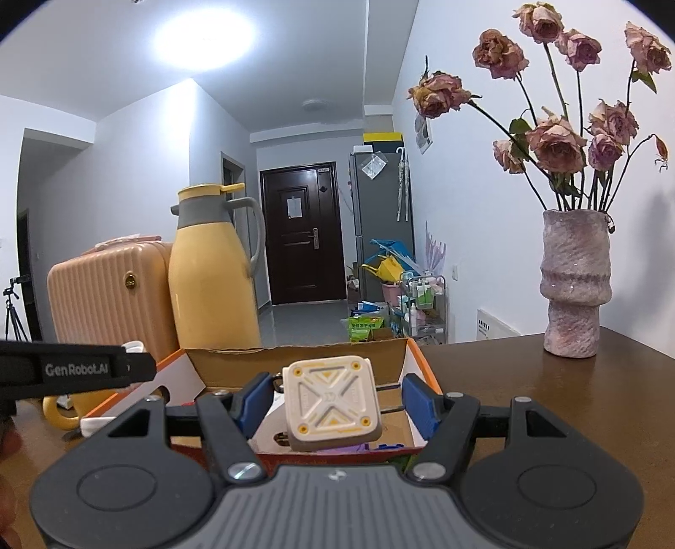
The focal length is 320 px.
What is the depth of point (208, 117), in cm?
273.8
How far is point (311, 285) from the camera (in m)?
4.770
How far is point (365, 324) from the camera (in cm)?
273.7
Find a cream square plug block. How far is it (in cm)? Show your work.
Pixel: (331, 401)
Edge pixels: (284, 408), (377, 398)
Size in pixels = √((377 - 284)² + (408 - 398)²) = 94 px
Physical size ≈ 3.9 cm
Depth = focal length × physical size / size in pixels = 320 × 3.9 / 94 = 13.3 cm
